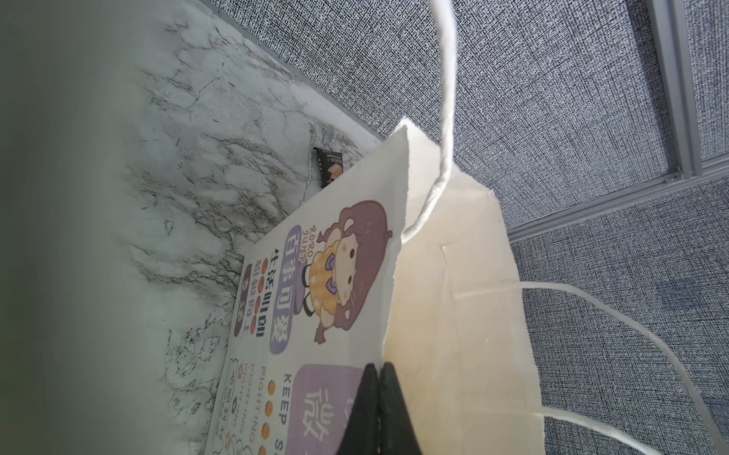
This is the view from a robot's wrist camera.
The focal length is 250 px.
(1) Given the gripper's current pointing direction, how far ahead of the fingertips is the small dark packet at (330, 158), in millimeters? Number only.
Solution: 387
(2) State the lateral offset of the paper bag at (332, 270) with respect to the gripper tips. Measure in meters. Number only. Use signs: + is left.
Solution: 0.017
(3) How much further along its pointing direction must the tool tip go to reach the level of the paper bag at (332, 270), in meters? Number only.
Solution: 0.038
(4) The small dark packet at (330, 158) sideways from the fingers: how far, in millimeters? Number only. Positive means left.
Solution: 67
